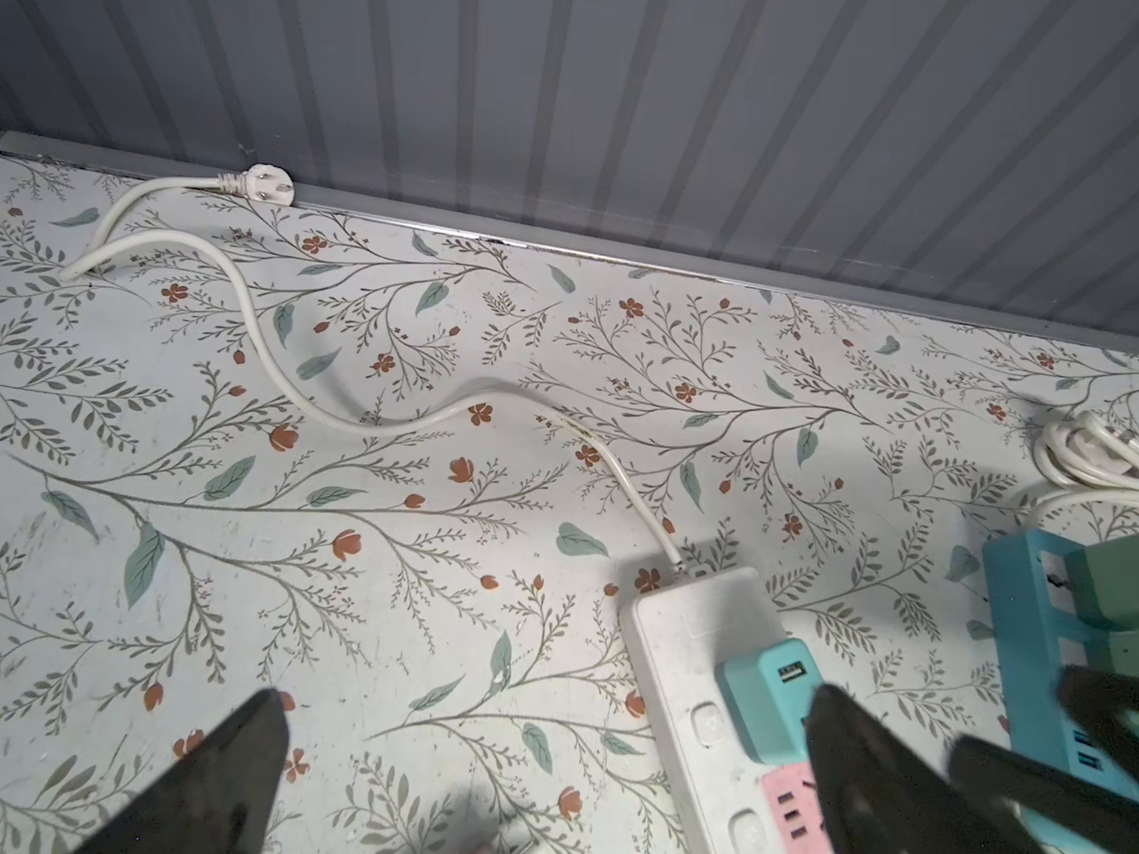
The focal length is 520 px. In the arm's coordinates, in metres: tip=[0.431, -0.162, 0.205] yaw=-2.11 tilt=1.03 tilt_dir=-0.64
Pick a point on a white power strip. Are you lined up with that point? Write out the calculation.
White power strip: at (708, 620)
Going straight down, the gripper lands at: (478, 750)
Gap right in the picture ≈ 0.114 m
Gap up in the picture ≈ 0.052 m
Picture right, in the arm's axes = (cos(yaw), sin(yaw)) = (cos(-2.11), sin(-2.11)) = (-0.513, -0.858)
Picture up, in the arm's axes = (-sin(yaw), cos(yaw)) = (0.858, -0.513)
Move = gap right × picture right + gap up × picture up = 0.114 × (-0.513, -0.858) + 0.052 × (0.858, -0.513) = (-0.014, -0.124) m
New position = tip + move = (0.431, -0.162) + (-0.014, -0.124) = (0.417, -0.286) m
Length of the move = √((-0.014)² + (-0.124)²) = 0.125 m
Lined up (within 0.02 m)? 0.125 ≥ 0.02, so no
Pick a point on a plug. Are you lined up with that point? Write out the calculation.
Plug: at (770, 681)
Going straight down, the gripper lands at: (478, 750)
Gap right in the picture ≈ 0.114 m
Gap up in the picture ≈ 0.019 m
Picture right, in the arm's axes = (cos(yaw), sin(yaw)) = (cos(-2.11), sin(-2.11)) = (-0.513, -0.858)
Picture up, in the arm's axes = (-sin(yaw), cos(yaw)) = (0.858, -0.513)
Move = gap right × picture right + gap up × picture up = 0.114 × (-0.513, -0.858) + 0.019 × (0.858, -0.513) = (-0.042, -0.108) m
New position = tip + move = (0.431, -0.162) + (-0.042, -0.108) = (0.389, -0.270) m
Length of the move = √((-0.042)² + (-0.108)²) = 0.116 m
Lined up (within 0.02 m)? 0.116 ≥ 0.02, so no
